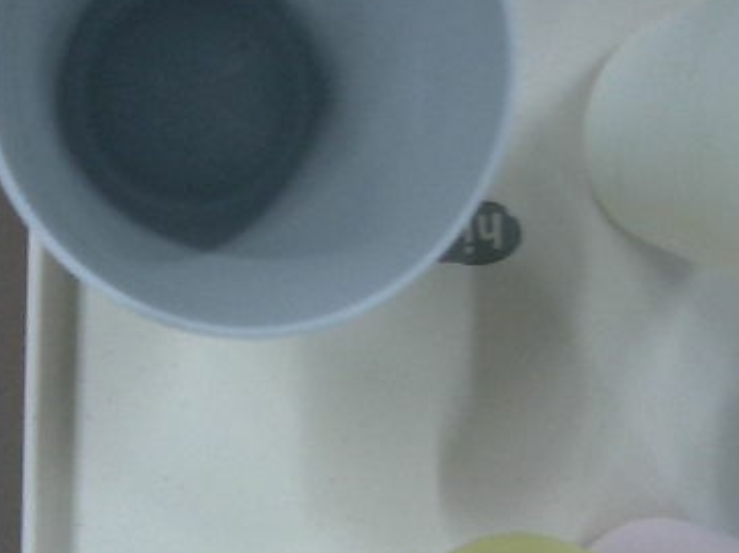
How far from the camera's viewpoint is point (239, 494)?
22.8cm

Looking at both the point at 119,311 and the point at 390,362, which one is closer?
the point at 119,311

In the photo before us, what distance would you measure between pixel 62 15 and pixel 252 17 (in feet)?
0.152

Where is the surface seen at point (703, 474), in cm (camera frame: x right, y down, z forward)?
(9.3, 5.5, 26.8)

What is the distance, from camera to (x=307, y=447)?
232 mm

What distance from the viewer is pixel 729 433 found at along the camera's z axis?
26.9 cm

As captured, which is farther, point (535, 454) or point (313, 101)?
point (535, 454)

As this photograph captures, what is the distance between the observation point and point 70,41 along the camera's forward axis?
0.635 feet

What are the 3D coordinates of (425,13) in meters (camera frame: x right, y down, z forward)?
(0.009, -0.045, 0.162)

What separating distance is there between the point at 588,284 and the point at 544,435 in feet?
0.136

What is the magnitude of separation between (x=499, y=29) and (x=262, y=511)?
0.136m

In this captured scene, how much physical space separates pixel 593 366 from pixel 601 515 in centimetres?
4.2

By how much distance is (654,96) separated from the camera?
0.683ft

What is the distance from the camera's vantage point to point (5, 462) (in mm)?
213

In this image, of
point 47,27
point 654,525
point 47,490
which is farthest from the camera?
point 654,525

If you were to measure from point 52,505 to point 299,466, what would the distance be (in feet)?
0.191

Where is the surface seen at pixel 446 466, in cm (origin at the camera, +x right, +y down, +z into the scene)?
(2.0, 4.9, 24.4)

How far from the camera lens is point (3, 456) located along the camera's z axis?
8.39 inches

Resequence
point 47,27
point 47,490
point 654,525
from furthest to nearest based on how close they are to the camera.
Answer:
point 654,525 → point 47,490 → point 47,27

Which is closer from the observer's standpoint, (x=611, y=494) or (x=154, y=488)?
(x=154, y=488)

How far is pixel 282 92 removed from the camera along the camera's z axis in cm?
21.7

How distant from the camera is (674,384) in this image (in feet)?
0.857
